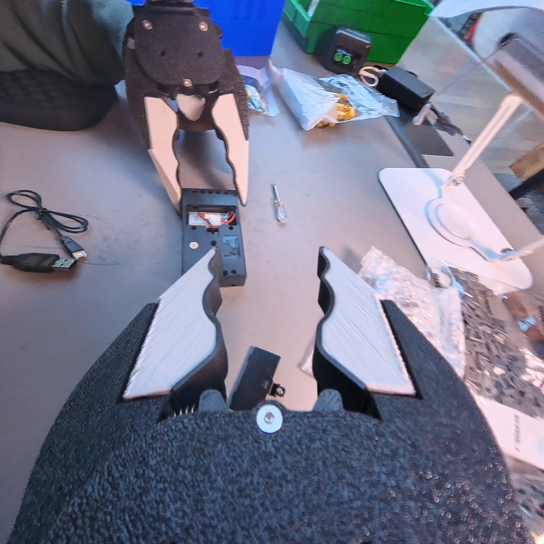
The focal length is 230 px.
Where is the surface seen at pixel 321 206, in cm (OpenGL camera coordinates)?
(6.5, 8.7, -30.1)

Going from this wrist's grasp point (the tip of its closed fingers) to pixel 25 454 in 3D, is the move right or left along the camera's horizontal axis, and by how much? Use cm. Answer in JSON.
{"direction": "left", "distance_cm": 15.7}

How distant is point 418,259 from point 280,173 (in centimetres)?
21.4

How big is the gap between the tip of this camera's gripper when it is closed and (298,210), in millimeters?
155

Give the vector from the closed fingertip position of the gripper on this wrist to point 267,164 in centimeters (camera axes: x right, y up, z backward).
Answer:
(-0.7, 13.4, -16.2)

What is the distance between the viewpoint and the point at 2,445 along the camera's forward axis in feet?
0.476

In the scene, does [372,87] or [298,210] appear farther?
[372,87]

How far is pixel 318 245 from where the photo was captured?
0.272 m

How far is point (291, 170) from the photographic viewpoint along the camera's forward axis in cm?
32.0

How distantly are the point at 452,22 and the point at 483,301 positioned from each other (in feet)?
18.157

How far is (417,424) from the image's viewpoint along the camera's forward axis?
5.4 centimetres

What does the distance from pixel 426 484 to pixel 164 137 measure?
0.269 m

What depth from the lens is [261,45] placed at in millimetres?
433

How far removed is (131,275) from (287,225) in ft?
0.564

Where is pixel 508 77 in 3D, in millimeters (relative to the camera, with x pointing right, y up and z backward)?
(234, 193, -226)

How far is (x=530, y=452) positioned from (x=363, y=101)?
1.593 ft

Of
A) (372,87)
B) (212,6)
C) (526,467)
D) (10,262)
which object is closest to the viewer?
(10,262)

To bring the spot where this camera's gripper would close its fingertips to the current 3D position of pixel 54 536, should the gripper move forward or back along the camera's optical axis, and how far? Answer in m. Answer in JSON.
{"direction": "back", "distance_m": 0.116}

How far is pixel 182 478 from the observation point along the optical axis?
0.141 feet

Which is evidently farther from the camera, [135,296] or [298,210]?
[298,210]

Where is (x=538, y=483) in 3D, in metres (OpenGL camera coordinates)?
(0.216, -0.171, -0.185)

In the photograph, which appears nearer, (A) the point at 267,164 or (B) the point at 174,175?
(B) the point at 174,175

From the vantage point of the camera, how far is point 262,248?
252 millimetres

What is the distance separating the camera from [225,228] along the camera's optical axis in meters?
0.229

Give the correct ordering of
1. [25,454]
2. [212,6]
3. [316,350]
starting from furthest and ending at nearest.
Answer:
1. [212,6]
2. [25,454]
3. [316,350]

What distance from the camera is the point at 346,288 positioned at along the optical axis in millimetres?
99

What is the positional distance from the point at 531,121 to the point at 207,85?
4072mm
